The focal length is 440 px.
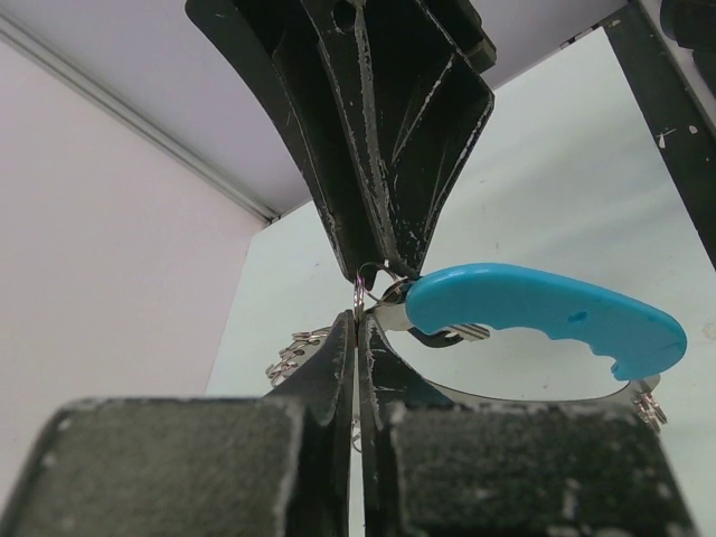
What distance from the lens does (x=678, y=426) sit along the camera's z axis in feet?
0.939

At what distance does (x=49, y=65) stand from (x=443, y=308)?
0.857 metres

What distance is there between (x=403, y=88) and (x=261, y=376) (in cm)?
55.9

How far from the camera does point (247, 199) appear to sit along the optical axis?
934mm

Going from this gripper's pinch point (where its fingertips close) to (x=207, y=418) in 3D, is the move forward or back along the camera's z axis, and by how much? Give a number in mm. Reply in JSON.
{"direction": "back", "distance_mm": 115}

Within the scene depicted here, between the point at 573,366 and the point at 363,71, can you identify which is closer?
the point at 363,71

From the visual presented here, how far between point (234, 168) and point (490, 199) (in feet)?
1.865

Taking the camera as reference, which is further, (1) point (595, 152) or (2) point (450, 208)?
(2) point (450, 208)

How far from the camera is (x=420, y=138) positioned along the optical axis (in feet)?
0.508

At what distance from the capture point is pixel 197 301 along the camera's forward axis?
2.546ft

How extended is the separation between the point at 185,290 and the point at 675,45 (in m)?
0.758

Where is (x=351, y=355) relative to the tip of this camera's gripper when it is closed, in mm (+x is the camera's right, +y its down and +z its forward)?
(-1, 3, -39)

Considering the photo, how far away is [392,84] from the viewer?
0.151 metres

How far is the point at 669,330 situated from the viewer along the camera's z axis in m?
0.160

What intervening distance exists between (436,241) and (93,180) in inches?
22.35

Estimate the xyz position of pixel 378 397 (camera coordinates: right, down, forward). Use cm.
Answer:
(0.3, 2.3, 8.0)

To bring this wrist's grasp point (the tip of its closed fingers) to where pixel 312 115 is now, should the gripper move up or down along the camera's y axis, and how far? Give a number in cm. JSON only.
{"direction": "up", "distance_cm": 7.4}

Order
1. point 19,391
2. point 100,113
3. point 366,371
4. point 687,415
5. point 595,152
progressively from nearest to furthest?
point 366,371
point 687,415
point 595,152
point 19,391
point 100,113

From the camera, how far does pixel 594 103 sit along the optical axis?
0.479 metres

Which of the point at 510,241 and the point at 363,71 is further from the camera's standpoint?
the point at 510,241

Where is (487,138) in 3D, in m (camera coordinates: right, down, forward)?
(0.164, -0.175, 0.572)

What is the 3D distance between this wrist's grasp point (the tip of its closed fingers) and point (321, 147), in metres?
0.063

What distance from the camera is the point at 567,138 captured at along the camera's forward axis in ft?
1.572

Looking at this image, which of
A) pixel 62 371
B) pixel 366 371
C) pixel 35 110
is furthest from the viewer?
pixel 35 110

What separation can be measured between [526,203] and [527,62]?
29.4 centimetres

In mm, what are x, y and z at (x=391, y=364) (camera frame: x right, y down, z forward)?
(7, 21, 100)

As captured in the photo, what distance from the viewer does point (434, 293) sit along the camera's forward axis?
14.5 centimetres
